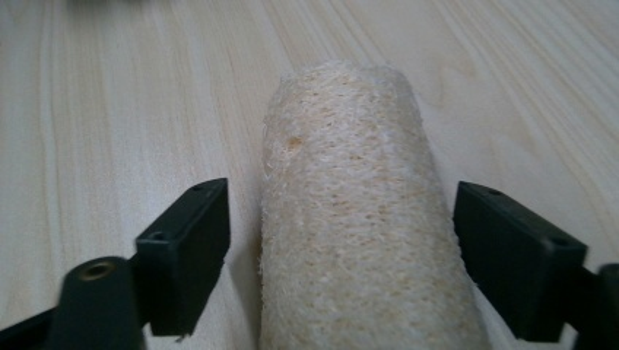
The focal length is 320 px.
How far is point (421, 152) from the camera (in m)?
0.076
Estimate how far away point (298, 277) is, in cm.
6.3
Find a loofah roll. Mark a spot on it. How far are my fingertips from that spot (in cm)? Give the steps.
Where the fingertips would meet: pixel (334, 193), depth: about 11.2 cm
Loofah roll: pixel (368, 289), depth: about 5.7 cm
Forward = object depth - fingertip depth = 5.7 - 11.2 = -5.5 cm
Right of the fingertips: about 0.2 cm
Down from the fingertips: about 1.4 cm
Distance = sqrt(forward^2 + right^2 + down^2) = sqrt((-5.5)^2 + 0.2^2 + 1.4^2) = 5.7 cm
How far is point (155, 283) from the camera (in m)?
0.061
